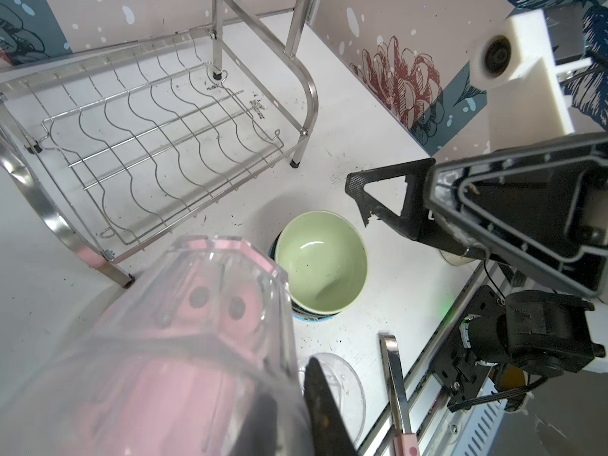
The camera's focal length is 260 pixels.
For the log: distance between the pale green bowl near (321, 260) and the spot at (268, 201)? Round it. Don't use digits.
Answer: Thirteen centimetres
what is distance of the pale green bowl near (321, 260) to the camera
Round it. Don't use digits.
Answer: Thirty-five centimetres
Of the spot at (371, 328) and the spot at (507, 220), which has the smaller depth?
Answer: The spot at (507, 220)
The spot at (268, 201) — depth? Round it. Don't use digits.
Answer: Forty-two centimetres
